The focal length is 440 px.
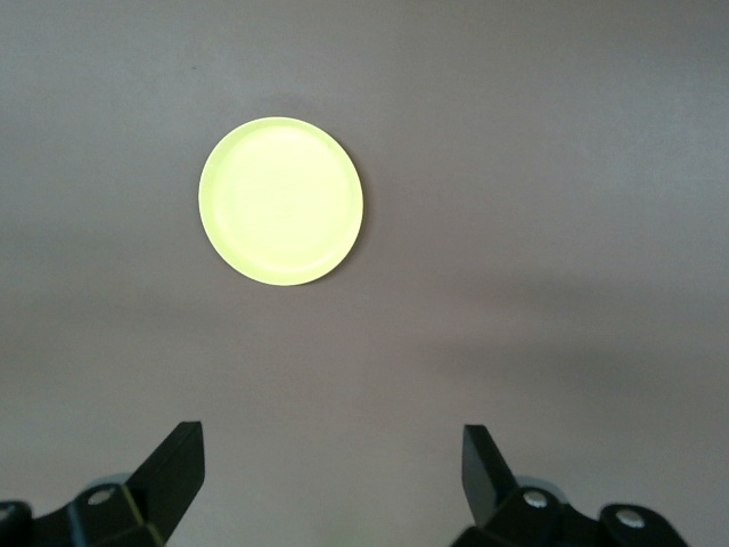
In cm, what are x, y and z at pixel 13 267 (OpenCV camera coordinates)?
(-44.3, -1.0, 54.6)

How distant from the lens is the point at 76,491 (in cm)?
61.9

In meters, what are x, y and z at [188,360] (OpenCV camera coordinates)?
(-0.228, 0.109, 0.559)

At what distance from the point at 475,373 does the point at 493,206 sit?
0.659ft

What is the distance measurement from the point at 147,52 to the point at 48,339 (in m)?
0.379

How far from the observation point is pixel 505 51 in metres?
0.453

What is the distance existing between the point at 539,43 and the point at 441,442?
47.2cm

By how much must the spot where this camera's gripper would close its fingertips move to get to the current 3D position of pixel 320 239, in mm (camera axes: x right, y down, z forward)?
(-43, -101, 345)

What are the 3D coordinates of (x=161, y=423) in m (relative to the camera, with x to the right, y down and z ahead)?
(-0.275, 0.197, 0.583)

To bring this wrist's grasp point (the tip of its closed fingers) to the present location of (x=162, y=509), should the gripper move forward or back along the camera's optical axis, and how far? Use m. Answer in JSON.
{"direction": "back", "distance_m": 0.046}

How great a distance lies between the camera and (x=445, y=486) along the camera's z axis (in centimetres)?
57.5

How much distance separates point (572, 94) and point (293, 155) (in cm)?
30.4

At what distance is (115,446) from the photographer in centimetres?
59.7

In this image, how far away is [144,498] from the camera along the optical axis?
0.368 ft

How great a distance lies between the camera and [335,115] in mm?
479

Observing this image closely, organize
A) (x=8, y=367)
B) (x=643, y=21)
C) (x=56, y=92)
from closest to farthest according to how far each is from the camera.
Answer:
(x=643, y=21) < (x=56, y=92) < (x=8, y=367)

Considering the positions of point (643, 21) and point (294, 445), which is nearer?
point (643, 21)

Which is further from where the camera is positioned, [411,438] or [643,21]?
[411,438]

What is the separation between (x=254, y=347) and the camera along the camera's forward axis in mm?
549

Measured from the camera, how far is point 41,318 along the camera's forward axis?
0.560 m

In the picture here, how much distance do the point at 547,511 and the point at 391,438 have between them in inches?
19.23

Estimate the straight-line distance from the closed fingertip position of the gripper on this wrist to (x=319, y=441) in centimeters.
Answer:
44.1

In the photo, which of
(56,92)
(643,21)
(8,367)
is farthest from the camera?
(8,367)

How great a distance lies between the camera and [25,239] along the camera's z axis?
1.761ft

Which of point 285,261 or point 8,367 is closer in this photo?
point 285,261

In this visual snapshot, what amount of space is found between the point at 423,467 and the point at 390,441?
5.7 cm

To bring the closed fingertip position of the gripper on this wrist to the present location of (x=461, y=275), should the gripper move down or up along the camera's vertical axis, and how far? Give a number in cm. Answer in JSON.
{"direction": "up", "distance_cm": 6.0}
